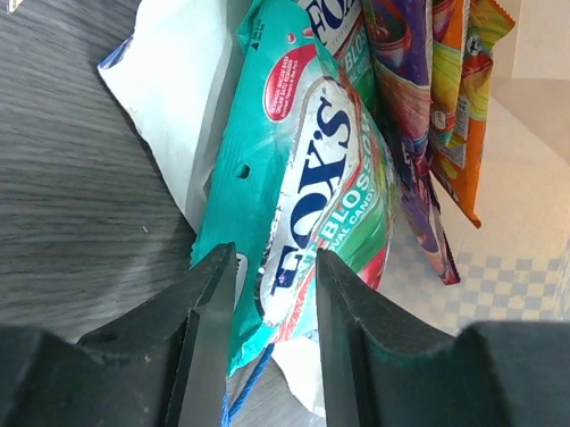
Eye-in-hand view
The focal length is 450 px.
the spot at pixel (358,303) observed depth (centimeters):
9.5
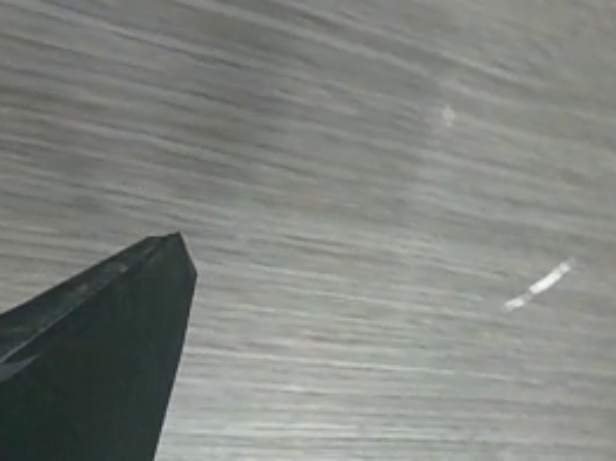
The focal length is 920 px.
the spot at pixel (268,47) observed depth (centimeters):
20.9
